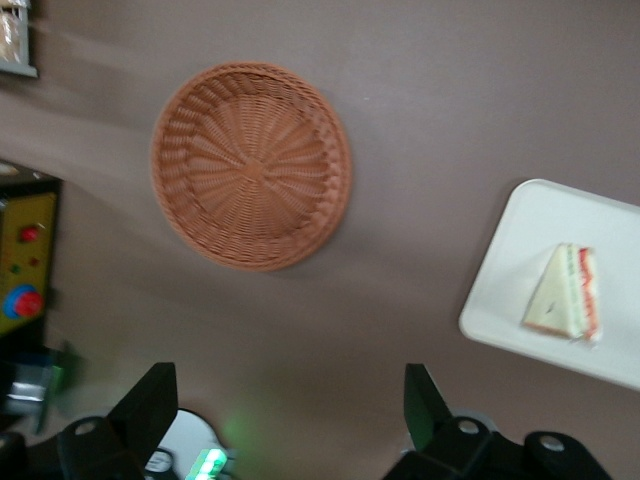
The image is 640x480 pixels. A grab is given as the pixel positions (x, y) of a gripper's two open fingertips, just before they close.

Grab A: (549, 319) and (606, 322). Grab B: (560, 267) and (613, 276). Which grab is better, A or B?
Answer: A

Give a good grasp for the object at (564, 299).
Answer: [[558, 310], [602, 311]]

